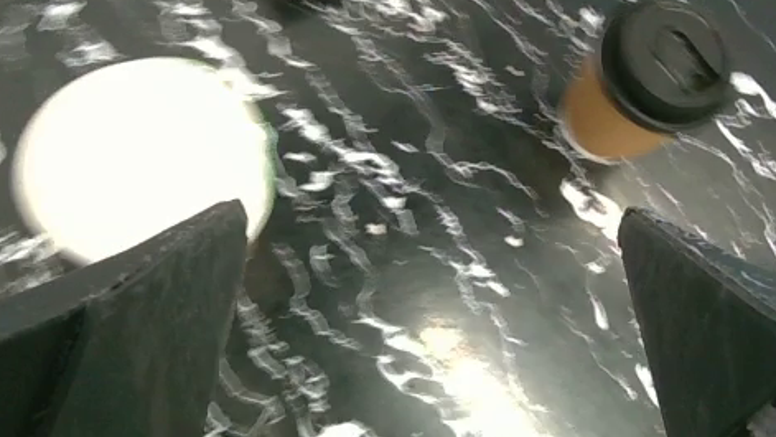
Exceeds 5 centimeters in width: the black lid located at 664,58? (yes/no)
Yes

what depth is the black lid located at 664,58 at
14.5 inches

